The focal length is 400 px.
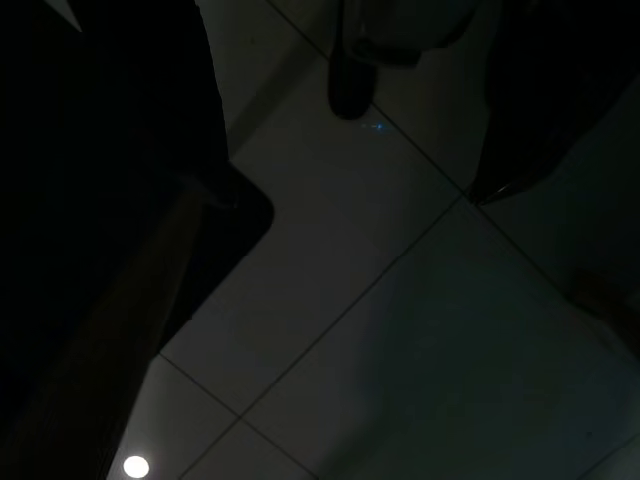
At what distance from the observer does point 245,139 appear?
622mm

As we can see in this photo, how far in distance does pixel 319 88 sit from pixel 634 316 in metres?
0.547

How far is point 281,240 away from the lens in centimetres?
67.1

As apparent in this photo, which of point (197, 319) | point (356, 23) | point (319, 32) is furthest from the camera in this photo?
point (197, 319)

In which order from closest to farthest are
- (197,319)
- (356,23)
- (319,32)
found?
(356,23)
(319,32)
(197,319)

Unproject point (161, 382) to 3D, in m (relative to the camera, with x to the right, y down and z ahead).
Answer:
(-0.308, 0.261, 0.760)

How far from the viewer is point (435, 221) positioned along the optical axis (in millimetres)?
654

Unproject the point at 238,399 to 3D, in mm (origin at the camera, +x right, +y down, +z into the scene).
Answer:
(-159, 294, 762)

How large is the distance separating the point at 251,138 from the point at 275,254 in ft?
0.640

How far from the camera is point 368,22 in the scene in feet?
0.879

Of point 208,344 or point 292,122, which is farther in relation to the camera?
point 208,344

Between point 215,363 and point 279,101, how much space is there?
48.3 cm

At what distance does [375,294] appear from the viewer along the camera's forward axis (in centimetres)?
69.3

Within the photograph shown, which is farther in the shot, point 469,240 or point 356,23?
point 469,240

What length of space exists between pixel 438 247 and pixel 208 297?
1.349 feet

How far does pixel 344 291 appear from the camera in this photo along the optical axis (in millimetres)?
694

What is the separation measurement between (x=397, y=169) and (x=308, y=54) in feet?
0.724

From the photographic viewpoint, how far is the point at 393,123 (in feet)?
2.012

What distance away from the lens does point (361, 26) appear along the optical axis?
0.935 ft

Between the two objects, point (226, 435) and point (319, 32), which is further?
point (226, 435)

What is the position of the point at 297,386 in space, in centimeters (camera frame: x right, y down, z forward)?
(-4.4, 26.5, 75.1)

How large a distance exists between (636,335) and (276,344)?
0.537m

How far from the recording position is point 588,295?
0.625 m
